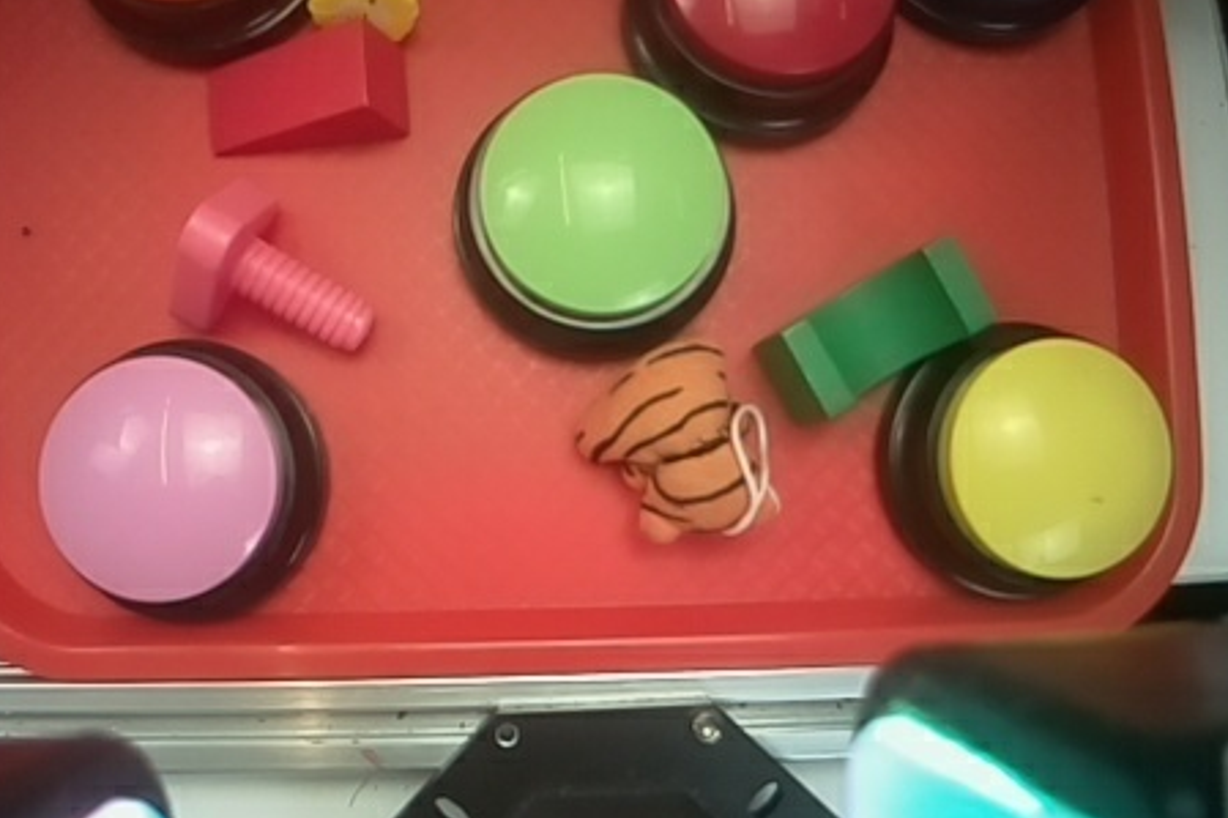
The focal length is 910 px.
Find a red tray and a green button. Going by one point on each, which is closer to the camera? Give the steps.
Red tray: pixel (463, 567), depth: about 28.3 cm
Green button: pixel (597, 203), depth: about 25.3 cm
Compare the depths: 25.3 < 28.3
Answer: green button
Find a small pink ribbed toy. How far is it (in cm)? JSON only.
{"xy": [258, 274], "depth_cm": 26.2}
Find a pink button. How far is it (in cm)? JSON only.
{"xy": [170, 480], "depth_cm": 25.2}
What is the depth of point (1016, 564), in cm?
25.6
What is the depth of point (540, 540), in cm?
28.4
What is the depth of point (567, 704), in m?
0.278
